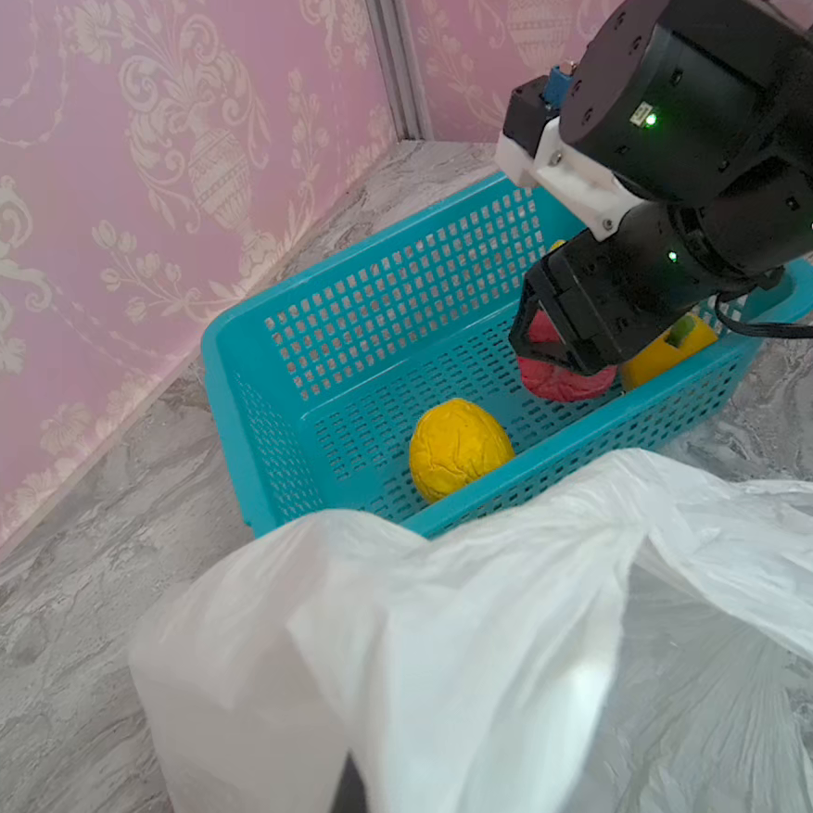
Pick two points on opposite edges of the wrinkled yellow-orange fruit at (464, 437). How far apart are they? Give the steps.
True size ≈ 6.3 cm
Opposite edges: (410, 467), (496, 421)
Apparent size = √((496 − 410)² + (467 − 421)²) = 98 px
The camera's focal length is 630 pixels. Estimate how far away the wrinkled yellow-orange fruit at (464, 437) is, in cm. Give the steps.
Distance from the camera = focal length × true size ÷ apparent size = 630 × 6.3 ÷ 98 = 40.5 cm
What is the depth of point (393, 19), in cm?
81.1
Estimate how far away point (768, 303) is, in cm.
37.7
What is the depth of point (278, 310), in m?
0.502
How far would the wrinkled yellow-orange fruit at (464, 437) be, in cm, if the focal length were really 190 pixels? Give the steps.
Distance from the camera = focal length × true size ÷ apparent size = 190 × 6.3 ÷ 98 = 12.2 cm
